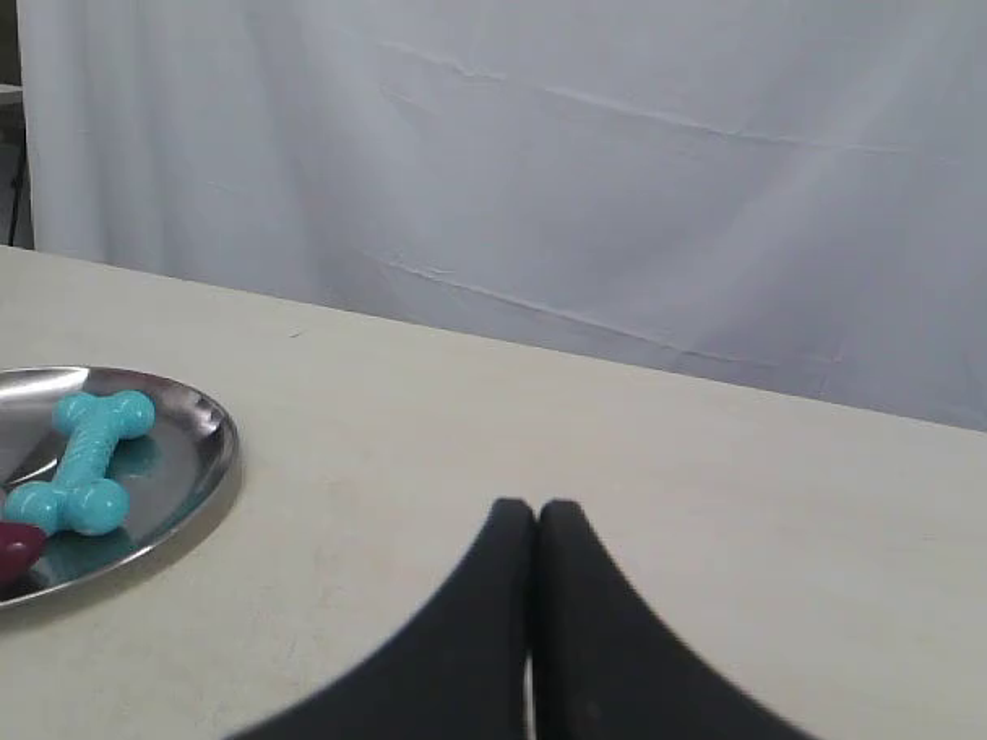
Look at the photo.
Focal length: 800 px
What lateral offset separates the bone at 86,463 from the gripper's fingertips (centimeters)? 24.6 centimeters to the left
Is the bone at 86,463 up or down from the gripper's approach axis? down
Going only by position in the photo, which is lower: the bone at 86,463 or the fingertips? the fingertips
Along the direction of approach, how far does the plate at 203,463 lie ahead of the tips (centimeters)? 35.1 centimeters
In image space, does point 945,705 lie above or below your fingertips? below
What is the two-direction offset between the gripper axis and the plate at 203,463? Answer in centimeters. 19.4 centimeters to the left and 16.5 centimeters down
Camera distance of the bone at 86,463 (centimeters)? 46.6 centimeters
